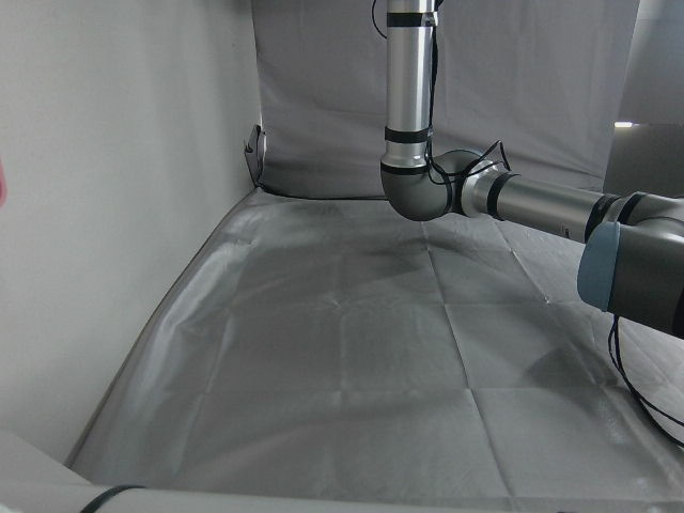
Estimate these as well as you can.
**is the spot at pixel column 514, row 391 behind the spot at pixel column 555, row 263 depth-wise
True or false?**
false

**which is nearer, the spot at pixel column 234, row 24 or the spot at pixel column 314, row 442**
The closer one is the spot at pixel column 314, row 442.

**In this picture, how far from the camera is the spot at pixel column 126, row 124?**
67.6 centimetres from the camera.

**The spot at pixel column 583, row 90 vs the spot at pixel column 289, row 273, which is nearer the lens?**
It looks like the spot at pixel column 289, row 273 is nearer.

**What is the distance between the spot at pixel column 514, row 391 and the spot at pixel column 583, row 90, measured point to point?**
I get 93.2 centimetres.

**What's the distance between the spot at pixel column 126, row 124 and the spot at pixel column 234, row 24?**
They're about 58.9 centimetres apart.

